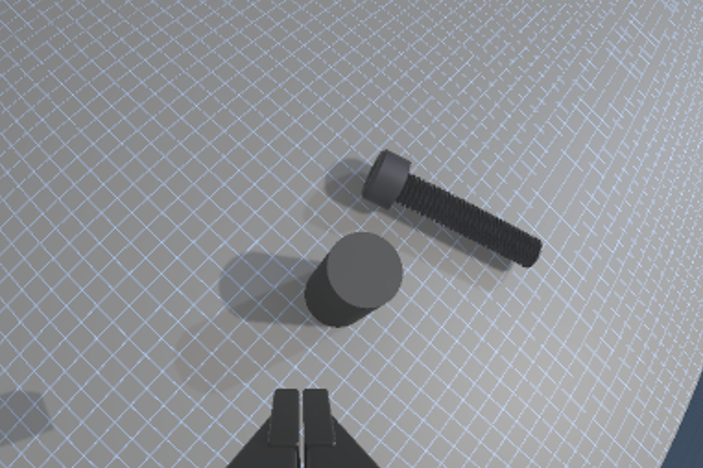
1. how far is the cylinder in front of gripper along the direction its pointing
0.089 m
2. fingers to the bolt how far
0.178 m
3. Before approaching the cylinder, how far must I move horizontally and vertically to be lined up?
right 0.024 m, up 0.027 m
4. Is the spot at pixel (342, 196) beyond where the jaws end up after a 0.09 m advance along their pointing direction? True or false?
true
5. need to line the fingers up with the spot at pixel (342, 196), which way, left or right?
right
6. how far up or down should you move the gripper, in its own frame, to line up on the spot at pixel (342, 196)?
up 0.064 m
